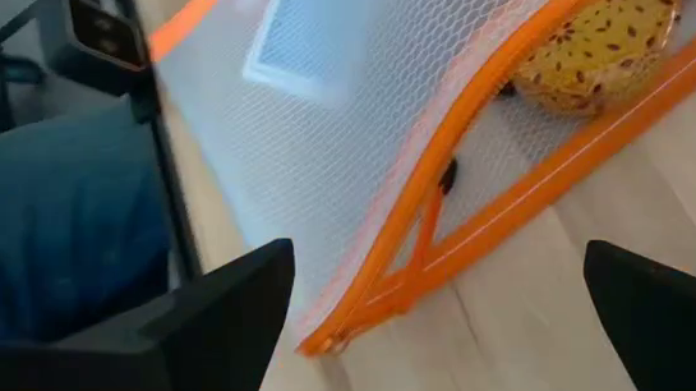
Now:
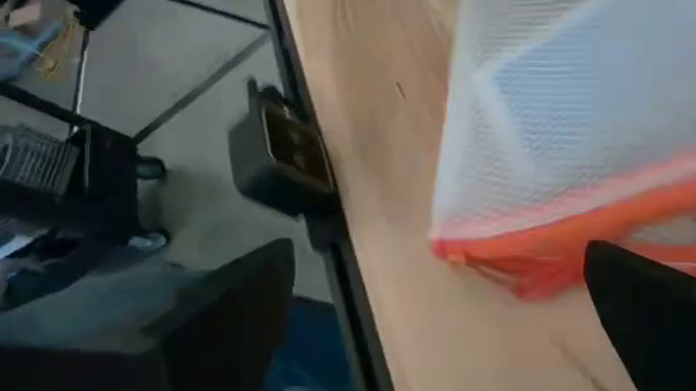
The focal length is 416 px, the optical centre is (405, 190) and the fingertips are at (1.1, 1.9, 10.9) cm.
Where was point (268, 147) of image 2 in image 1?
[71, 31]
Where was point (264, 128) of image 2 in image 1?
[67, 12]
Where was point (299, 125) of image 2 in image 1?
[113, 16]
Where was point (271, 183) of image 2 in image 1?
[78, 64]
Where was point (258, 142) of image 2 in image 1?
[62, 27]
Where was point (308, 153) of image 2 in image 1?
[117, 40]
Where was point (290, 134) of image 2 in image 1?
[97, 22]
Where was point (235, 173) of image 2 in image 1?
[46, 54]
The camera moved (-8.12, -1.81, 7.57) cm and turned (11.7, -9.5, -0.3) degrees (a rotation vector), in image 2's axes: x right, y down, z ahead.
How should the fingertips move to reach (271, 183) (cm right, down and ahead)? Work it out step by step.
Match in image 1: (78, 64)
Lens distortion: small
With the camera's turn undone = (78, 64) rotated by (-11.7, 9.5, 0.3) degrees = (187, 159)
Disparity in x = 187 - 271 = -84 px
Pixels from centre = 187 - 405 = -218 px
Depth = (focal length × move right - pixels from centre × move ahead) / disparity = (416 × (-8.12) - (-218) × 7.57) / (-84) = (-3377.92 - (-1650.26)) / (-84) = -1727.66 / (-84) = 20.6 cm
Right of the camera = (x - centre x) × depth / focal length = (271 - 405) × 20.6 / 416 = -6.6 cm
Down from the camera = (y - centre y) × depth / focal length = (183 - 190) × 20.6 / 416 = -0.3 cm
From the fingertips = (right, down, depth) - fingertips = (-6.6, -0.3, 20.6) - (1.1, 1.9, 10.9) = (-7.7, -2.2, 9.7) cm
If I closed now, would that point be between the fingertips? no
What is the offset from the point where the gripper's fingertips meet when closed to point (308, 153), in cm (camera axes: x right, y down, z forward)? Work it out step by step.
Match in image 1: (117, 40)
Lens distortion: small
With the camera's turn undone = (117, 40) rotated by (-11.7, 9.5, 0.3) degrees = (220, 138)
Disparity in x = 220 - 308 = -88 px
Pixels from centre = 220 - 405 = -185 px
Depth = (focal length × move right - pixels from centre × move ahead) / disparity = (416 × (-8.12) - (-185) × 7.57) / (-88) = (-3377.92 - (-1400.45)) / (-88) = -1977.47 / (-88) = 22.5 cm
Right of the camera = (x - centre x) × depth / focal length = (308 - 405) × 22.5 / 416 = -5.2 cm
Down from the camera = (y - centre y) × depth / focal length = (153 - 190) × 22.5 / 416 = -2.0 cm
From the fingertips = (right, down, depth) - fingertips = (-5.2, -2.0, 22.5) - (1.1, 1.9, 10.9) = (-6.3, -3.9, 11.6) cm
If I closed now, would that point be between the fingertips? no
